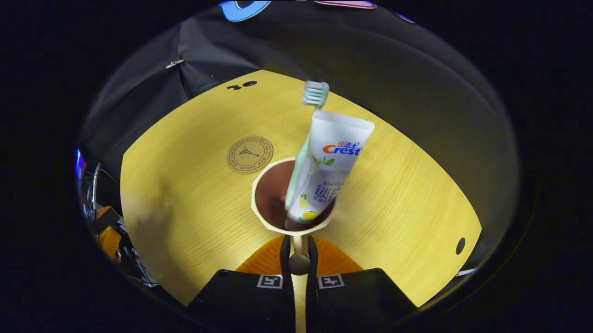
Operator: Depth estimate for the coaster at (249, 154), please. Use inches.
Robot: 10 in
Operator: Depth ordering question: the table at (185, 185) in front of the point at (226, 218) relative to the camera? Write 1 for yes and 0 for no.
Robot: 0
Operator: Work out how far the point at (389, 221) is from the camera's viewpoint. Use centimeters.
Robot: 19 cm
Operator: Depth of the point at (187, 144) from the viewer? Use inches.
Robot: 11 in
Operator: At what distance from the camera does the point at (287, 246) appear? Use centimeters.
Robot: 11 cm
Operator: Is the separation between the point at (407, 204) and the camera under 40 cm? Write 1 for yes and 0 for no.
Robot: 1
